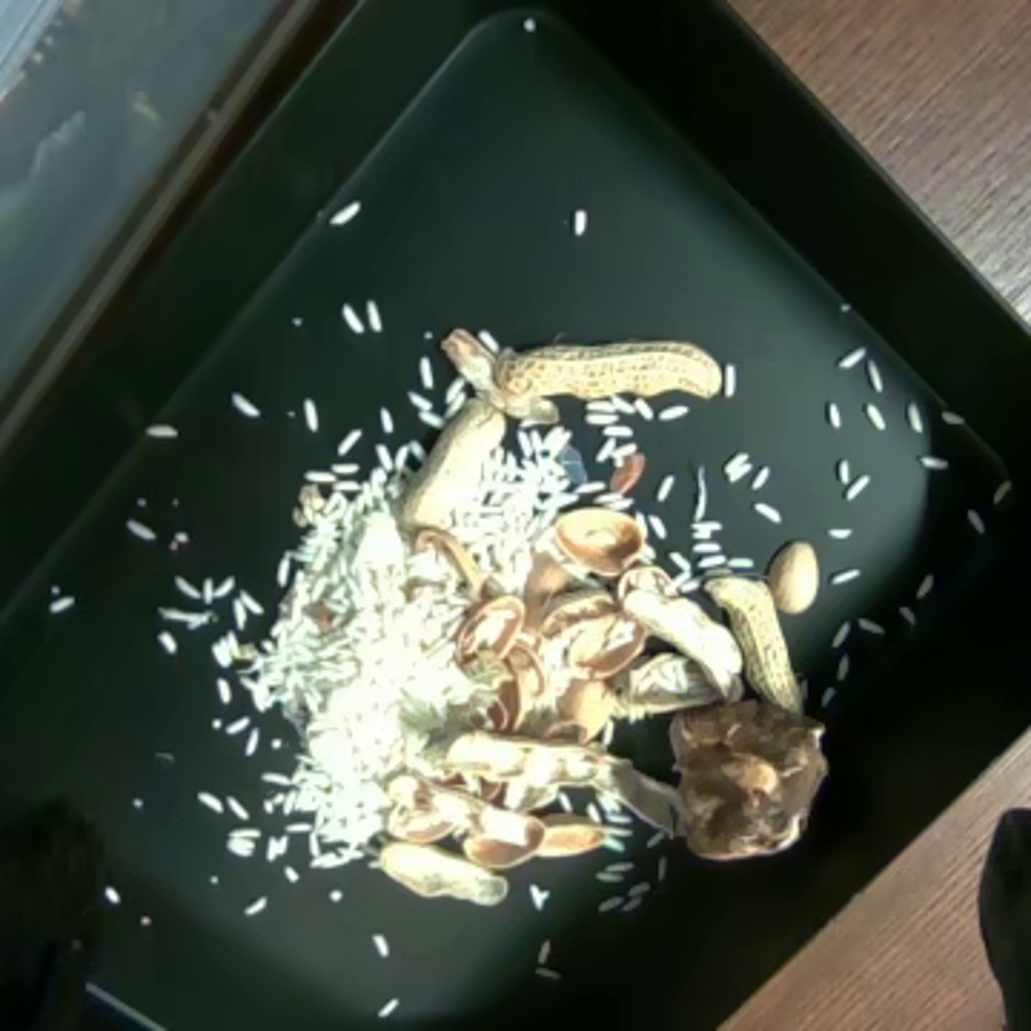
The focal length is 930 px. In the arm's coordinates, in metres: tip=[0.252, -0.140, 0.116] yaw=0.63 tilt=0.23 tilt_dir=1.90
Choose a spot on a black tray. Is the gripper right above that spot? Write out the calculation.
Black tray: at (491, 115)
Where the gripper would land: (502, 554)
Error right in the picture: about -0.002 m
Error up in the picture: about 0.094 m
Picture right, in the arm's axes = (cos(yaw), sin(yaw)) = (cos(0.63), sin(0.63)) = (0.808, 0.589)
Picture up, in the arm's axes = (-sin(yaw), cos(yaw)) = (-0.589, 0.808)
Move = error right * picture right + error up * picture up = -0.002 * (0.808, 0.589) + 0.094 * (-0.589, 0.808) = (-0.057, 0.075) m
New position = tip + move = (0.252, -0.140) + (-0.057, 0.075) = (0.195, -0.065) m
Length of the move = sqrt((-0.057)^2 + 0.075^2) = 0.094 m
Lined up (within 0.02 m)? 0.094 >= 0.02, so no
